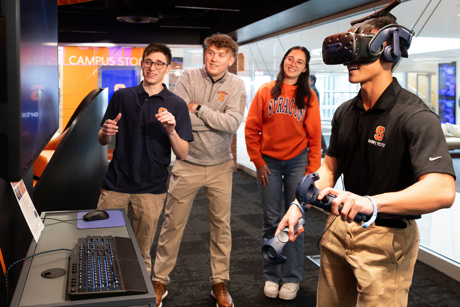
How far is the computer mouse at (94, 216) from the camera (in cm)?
174.5
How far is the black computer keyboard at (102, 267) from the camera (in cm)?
120.0
